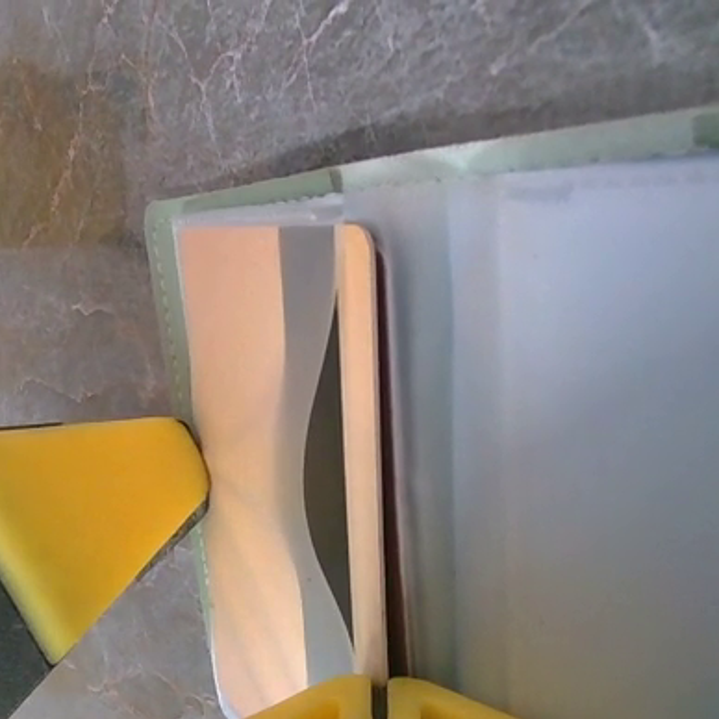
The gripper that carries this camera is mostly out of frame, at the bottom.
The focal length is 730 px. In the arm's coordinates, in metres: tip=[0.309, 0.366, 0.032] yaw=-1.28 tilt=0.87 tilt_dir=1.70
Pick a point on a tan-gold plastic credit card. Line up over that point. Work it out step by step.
Tan-gold plastic credit card: at (262, 466)
Spot straight below the gripper: (424, 690)
Gap right in the image: about -0.037 m
Gap up in the image: about 0.022 m
Image right, in the arm's axes = (cos(yaw), sin(yaw)) = (cos(-1.28), sin(-1.28)) = (0.287, -0.958)
Image up, in the arm's axes = (-sin(yaw), cos(yaw)) = (0.958, 0.287)
Move = gap right * image right + gap up * image up = -0.037 * (0.287, -0.958) + 0.022 * (0.958, 0.287) = (0.010, 0.042) m
Target = tip + move = (0.309, 0.366) + (0.010, 0.042) = (0.319, 0.408) m
Distance to move = sqrt(0.010^2 + 0.042^2) = 0.043 m
Lined up already (within 0.02 m)? 0.043 >= 0.02, so no
